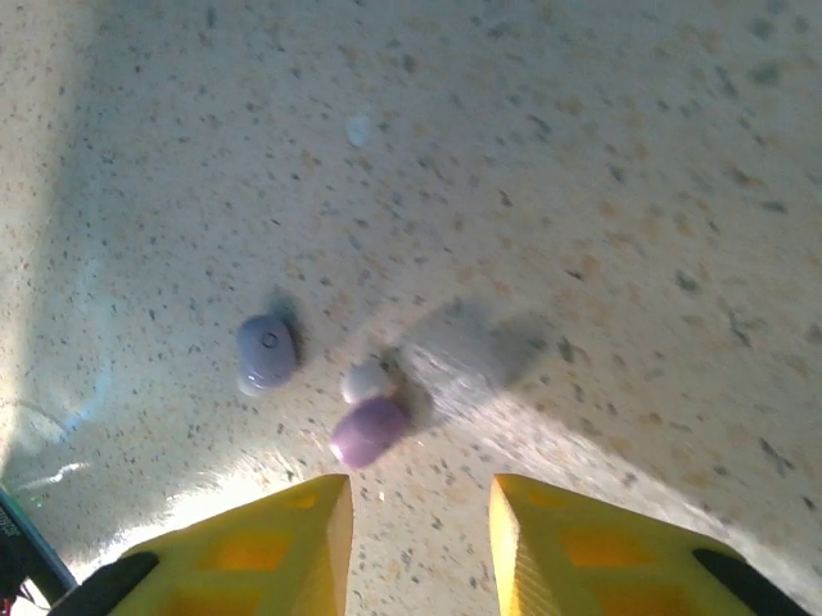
the lavender plastic earbud at (263, 336)_width: 0.015 m
true length of the lavender plastic earbud at (263, 336): 0.023 m
